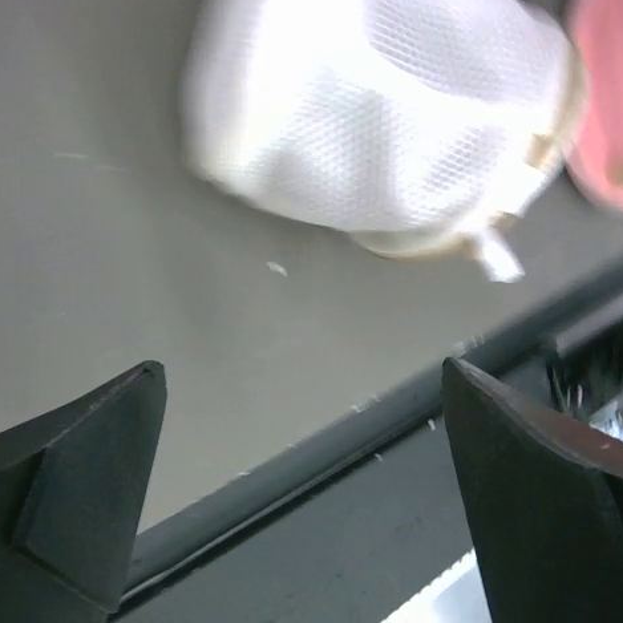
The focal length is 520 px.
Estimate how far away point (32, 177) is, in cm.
28.7
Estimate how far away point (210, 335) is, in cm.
33.2
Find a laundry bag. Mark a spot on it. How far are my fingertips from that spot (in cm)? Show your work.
Where the fingertips would meet: at (301, 372), depth ≈ 14.9 cm
Laundry bag: at (399, 117), depth ≈ 23.1 cm
Forward = object depth − fingertip depth = 23.1 − 14.9 = 8.2 cm
Right of the fingertips ≈ 4.4 cm
Down from the fingertips ≈ -10.3 cm
Distance = √(forward² + right² + down²) = √(8.2² + 4.4² + (-10.3)²) = 13.9 cm
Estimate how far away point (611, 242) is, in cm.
49.1
